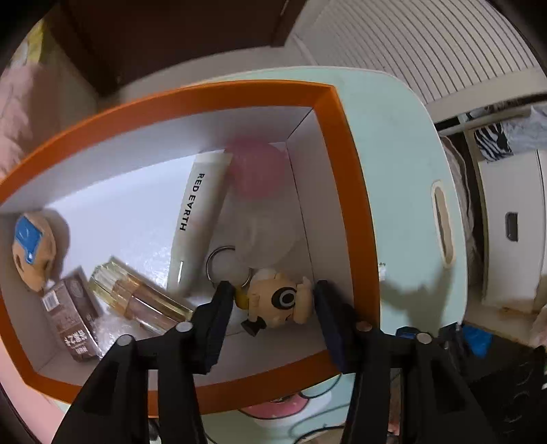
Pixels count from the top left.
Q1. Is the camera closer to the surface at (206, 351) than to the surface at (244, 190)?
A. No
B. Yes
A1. B

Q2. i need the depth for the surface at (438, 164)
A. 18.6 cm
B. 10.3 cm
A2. A

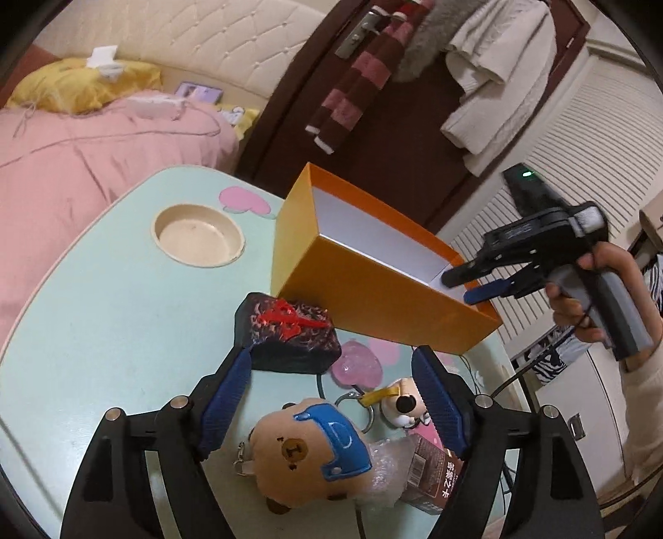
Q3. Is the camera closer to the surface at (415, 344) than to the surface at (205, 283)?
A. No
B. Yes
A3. A

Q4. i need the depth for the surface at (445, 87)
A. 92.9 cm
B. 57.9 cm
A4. B

